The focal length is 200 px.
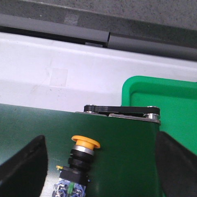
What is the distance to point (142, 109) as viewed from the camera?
30.7cm

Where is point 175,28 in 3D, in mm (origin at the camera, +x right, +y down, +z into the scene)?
(136, -125, 357)

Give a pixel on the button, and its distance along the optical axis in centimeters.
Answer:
[79, 164], 24.6 centimeters

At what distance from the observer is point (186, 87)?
37.5 cm

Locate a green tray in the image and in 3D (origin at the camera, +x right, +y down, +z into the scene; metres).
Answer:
(183, 111), at (0.160, 0.024, 0.384)

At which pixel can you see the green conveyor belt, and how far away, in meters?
(7, 131), 0.266 meters

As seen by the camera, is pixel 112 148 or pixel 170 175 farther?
pixel 112 148

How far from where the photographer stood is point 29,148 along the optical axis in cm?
9.5

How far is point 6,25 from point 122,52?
23.7 centimetres

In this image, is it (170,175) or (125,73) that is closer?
(170,175)

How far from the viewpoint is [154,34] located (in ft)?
1.23

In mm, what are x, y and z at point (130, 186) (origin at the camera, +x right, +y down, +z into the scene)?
(40, 110, 256)

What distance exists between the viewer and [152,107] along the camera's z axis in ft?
1.00

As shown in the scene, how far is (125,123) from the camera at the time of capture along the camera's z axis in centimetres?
29.0

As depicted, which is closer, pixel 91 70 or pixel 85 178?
pixel 85 178

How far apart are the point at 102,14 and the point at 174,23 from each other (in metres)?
0.13

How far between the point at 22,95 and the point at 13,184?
0.31 metres

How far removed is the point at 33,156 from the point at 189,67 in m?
0.42

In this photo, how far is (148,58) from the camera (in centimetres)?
43.0

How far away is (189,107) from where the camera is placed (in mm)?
389
